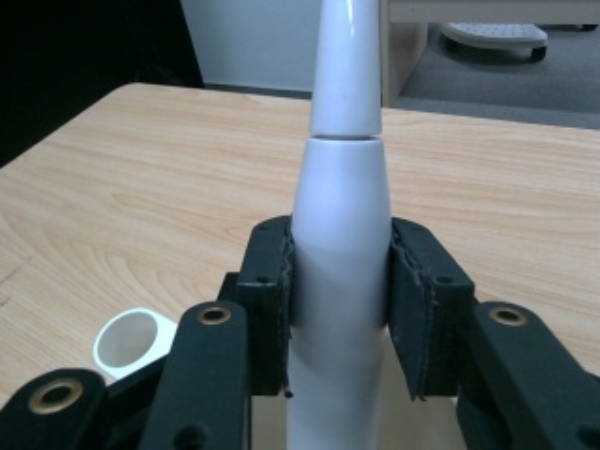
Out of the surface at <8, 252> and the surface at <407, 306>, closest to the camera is the surface at <407, 306>.
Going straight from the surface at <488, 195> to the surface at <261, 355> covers twenty-five centimetres.
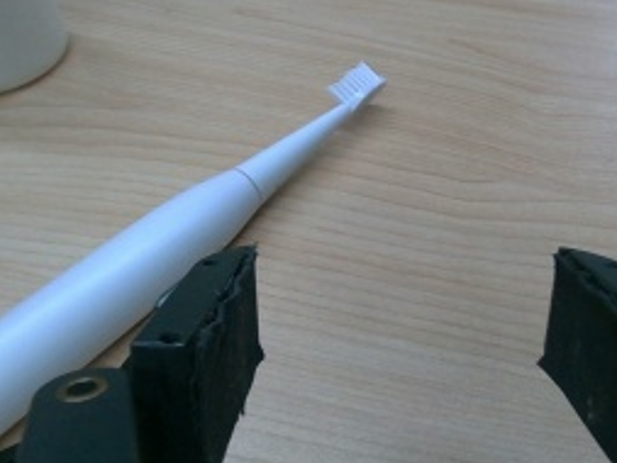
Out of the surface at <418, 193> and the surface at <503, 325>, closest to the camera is the surface at <503, 325>.
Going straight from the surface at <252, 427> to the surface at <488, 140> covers fifteen centimetres.
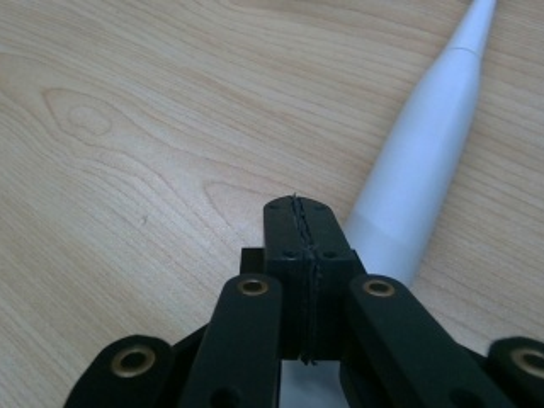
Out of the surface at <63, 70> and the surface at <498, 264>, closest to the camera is the surface at <498, 264>.
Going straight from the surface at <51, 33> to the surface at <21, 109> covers five centimetres.
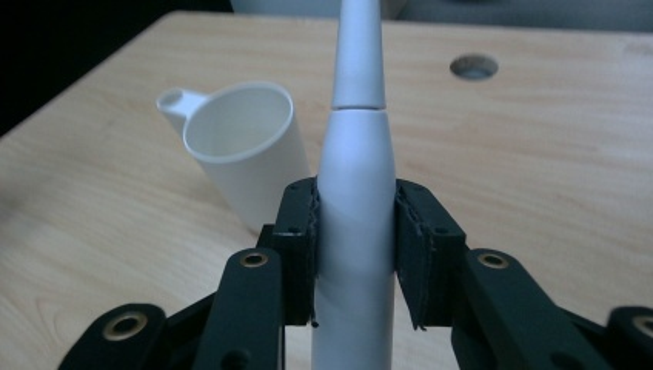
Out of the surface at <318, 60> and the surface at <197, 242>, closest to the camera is the surface at <197, 242>.
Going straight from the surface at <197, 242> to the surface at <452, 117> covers twenty-six centimetres.
